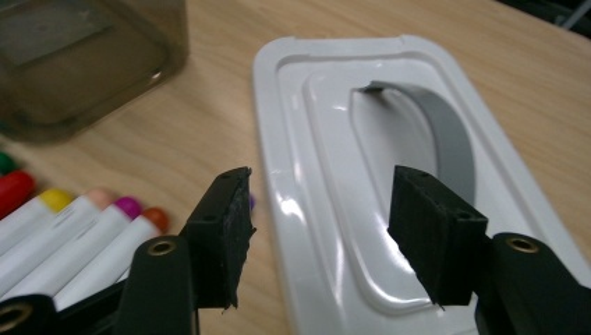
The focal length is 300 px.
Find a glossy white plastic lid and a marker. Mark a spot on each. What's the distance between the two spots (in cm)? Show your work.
Glossy white plastic lid: pixel (339, 136), depth ≈ 19.5 cm
Marker: pixel (105, 268), depth ≈ 13.8 cm
Offset across the image ≈ 13.3 cm
Depth offset = 19.5 - 13.8 = 5.7 cm
Total distance = sqrt(offset across the image^2 + depth offset^2) = sqrt(13.3^2 + 5.7^2) = 14.5 cm
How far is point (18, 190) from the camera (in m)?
0.15
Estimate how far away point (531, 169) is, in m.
0.21
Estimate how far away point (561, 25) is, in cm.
150.4
